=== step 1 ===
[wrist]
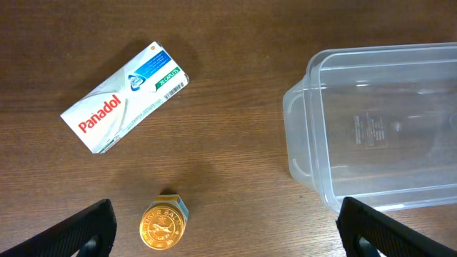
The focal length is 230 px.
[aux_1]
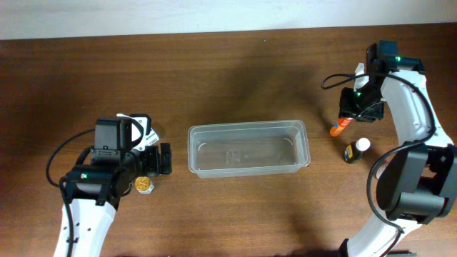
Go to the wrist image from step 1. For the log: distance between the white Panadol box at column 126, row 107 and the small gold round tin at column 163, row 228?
approximately 4.7 in
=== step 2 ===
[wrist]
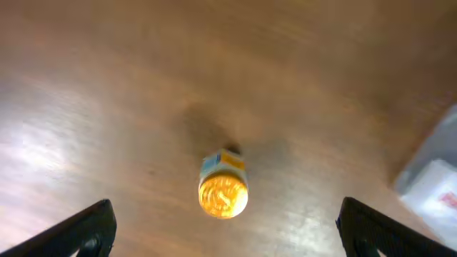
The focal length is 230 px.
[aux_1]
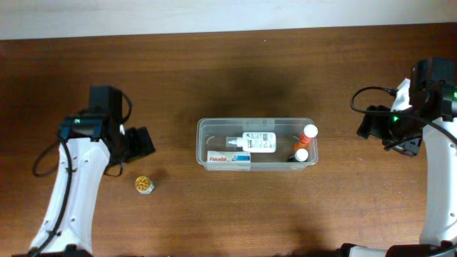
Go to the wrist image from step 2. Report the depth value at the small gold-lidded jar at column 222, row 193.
approximately 7.5 in
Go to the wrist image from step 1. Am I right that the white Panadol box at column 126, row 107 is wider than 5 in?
no
